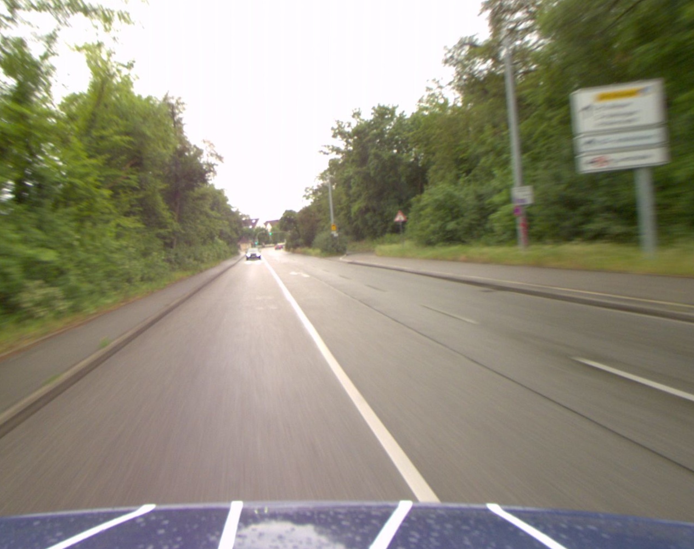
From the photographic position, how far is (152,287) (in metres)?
16.8

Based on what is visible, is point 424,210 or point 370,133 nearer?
point 424,210

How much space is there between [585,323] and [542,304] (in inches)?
101

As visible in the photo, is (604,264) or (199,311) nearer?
(199,311)

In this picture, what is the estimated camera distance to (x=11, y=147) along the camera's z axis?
43.1 feet

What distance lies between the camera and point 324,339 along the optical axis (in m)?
8.92

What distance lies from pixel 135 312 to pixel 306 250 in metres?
62.3

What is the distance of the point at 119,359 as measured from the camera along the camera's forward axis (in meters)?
7.27

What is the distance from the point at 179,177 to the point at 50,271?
23032 millimetres

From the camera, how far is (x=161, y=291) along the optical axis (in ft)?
57.2

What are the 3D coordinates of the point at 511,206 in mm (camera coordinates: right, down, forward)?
(7220, -3223, 25374)

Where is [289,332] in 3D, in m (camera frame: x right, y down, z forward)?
(-1.18, 1.10, 9.49)

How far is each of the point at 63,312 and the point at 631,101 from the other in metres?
15.3

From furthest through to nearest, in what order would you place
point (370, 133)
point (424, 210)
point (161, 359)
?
1. point (370, 133)
2. point (424, 210)
3. point (161, 359)

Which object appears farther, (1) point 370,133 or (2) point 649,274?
(1) point 370,133

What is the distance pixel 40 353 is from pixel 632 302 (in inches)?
439

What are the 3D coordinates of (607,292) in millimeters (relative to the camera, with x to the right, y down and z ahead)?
(5560, 356, 12776)

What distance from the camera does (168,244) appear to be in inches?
1255

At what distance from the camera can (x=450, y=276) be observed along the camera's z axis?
19.6 m

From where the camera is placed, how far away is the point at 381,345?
27.5 ft

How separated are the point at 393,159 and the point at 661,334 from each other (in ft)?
158

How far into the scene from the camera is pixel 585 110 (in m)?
15.0

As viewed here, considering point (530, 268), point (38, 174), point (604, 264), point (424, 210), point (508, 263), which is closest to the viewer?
point (38, 174)
